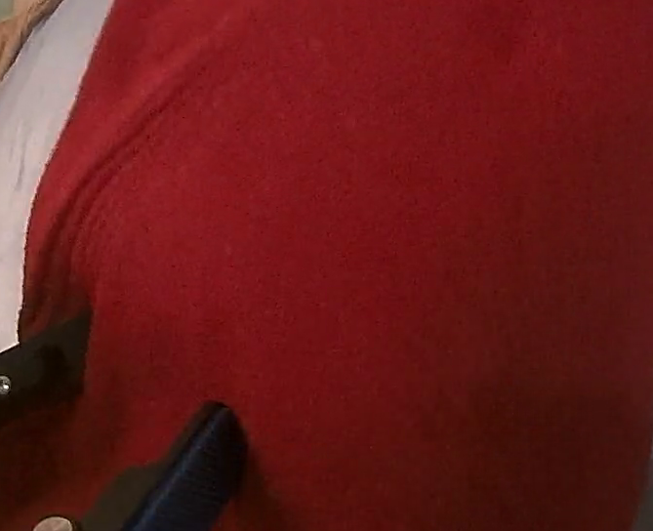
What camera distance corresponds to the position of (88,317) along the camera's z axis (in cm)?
16.6

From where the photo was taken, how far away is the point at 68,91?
48.1cm

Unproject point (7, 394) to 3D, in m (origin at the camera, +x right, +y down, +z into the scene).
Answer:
(-0.092, 0.036, 0.151)

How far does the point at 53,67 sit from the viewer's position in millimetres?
572

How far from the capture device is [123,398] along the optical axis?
0.153m

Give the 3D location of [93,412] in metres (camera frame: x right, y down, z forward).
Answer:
(-0.067, 0.040, 0.158)

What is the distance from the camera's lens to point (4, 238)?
42.5cm

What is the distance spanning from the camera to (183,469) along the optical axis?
100mm

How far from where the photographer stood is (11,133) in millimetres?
568

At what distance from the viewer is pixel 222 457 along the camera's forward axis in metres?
0.114

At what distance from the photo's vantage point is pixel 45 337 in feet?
0.530
